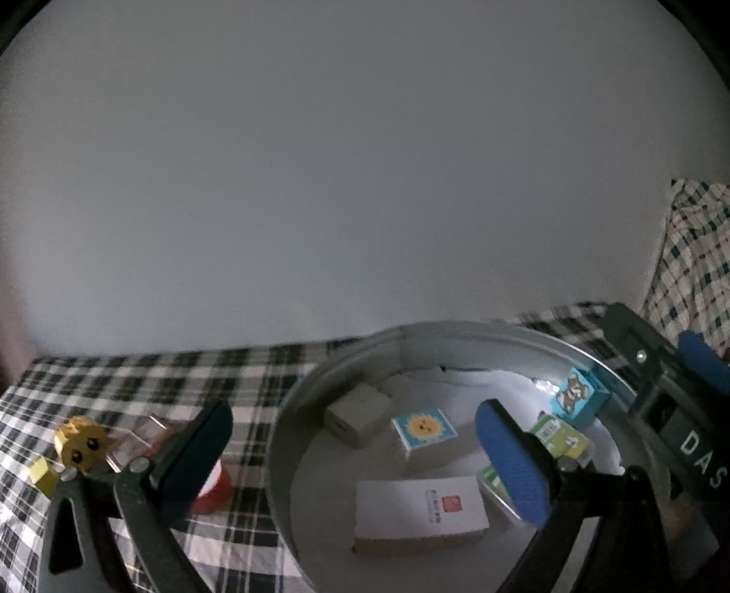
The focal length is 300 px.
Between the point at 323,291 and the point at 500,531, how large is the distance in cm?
30.0

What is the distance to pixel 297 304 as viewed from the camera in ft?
1.143

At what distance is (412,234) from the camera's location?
0.333 m

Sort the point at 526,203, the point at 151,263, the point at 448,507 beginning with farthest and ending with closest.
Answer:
the point at 526,203
the point at 151,263
the point at 448,507

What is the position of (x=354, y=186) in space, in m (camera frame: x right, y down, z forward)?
(-0.011, -0.119, 0.302)

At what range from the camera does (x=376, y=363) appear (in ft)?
0.844

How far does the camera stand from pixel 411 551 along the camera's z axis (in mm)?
120

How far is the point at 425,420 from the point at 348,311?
0.192 metres

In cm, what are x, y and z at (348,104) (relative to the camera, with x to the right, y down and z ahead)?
(-1.5, -20.3, 26.3)

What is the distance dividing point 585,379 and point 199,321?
42.1 centimetres

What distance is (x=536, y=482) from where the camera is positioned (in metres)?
0.057

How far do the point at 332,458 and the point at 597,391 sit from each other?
0.215 meters

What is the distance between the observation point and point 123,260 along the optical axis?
0.946 ft

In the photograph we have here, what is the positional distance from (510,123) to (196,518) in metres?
0.504

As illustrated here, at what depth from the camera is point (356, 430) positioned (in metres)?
0.199

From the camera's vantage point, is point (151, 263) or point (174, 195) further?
point (151, 263)

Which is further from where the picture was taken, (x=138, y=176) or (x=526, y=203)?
(x=526, y=203)

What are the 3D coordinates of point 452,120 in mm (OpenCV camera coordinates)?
(101, -201, 281)

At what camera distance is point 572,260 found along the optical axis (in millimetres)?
380

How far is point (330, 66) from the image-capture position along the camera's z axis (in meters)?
0.241

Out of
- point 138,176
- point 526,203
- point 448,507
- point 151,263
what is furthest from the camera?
point 526,203

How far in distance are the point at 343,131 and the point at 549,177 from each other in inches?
10.84

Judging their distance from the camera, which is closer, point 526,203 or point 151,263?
point 151,263
